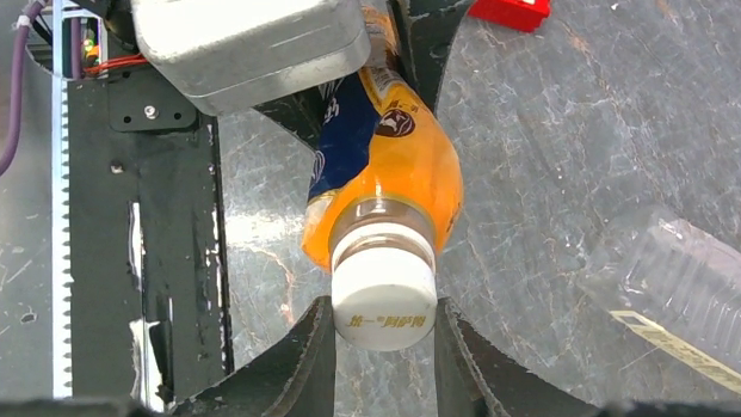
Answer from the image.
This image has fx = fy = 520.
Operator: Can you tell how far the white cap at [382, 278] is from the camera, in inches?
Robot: Roughly 5.2 inches from the viewpoint.
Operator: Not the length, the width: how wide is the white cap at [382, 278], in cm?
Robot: Around 2.7 centimeters across.
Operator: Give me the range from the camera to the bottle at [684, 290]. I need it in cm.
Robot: About 36.4 centimeters.
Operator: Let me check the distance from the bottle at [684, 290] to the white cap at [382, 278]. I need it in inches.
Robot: Best guess: 12.4 inches.
